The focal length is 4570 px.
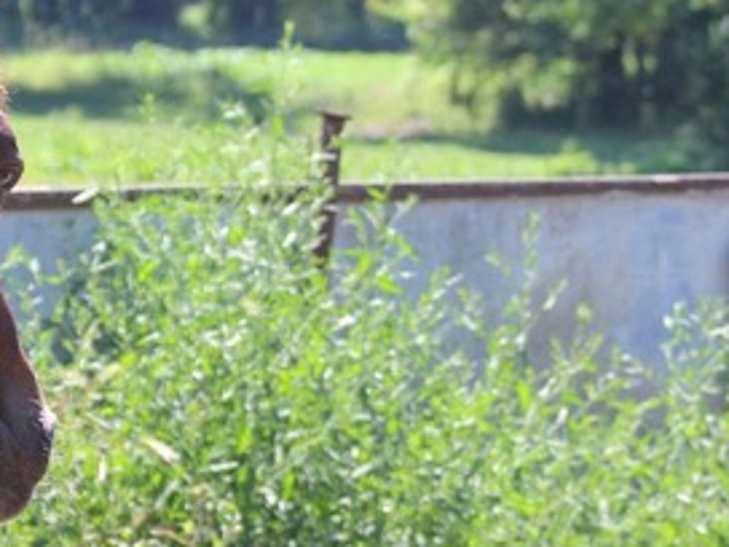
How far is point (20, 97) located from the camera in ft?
226

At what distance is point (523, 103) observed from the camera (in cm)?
6003

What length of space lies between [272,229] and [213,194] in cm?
37

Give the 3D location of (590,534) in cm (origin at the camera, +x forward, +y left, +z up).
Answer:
(1373, -68, -78)

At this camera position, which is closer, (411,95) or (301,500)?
(301,500)

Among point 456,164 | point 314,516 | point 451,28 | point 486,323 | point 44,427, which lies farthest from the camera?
point 451,28

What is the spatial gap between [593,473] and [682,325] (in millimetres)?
802

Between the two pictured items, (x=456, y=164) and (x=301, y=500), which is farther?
(x=456, y=164)

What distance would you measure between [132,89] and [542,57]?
12.4 m

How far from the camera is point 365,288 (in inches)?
533

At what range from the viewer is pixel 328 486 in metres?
12.9

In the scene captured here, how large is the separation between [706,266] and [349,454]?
15.9ft

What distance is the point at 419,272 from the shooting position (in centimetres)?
1595

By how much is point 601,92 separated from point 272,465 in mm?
46277

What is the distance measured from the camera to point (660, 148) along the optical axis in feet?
171

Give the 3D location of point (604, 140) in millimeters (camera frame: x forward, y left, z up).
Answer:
(55001, -2879, 1594)

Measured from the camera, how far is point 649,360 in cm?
1719

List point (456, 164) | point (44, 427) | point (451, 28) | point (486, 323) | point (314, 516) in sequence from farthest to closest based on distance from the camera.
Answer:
point (451, 28) > point (456, 164) > point (486, 323) > point (314, 516) > point (44, 427)

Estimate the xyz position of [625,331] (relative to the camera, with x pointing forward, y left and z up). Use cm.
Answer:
(1719, -98, -22)

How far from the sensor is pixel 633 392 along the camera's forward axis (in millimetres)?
17131

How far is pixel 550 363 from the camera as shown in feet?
55.1

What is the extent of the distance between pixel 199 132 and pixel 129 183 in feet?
1.49

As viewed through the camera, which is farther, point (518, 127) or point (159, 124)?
point (518, 127)
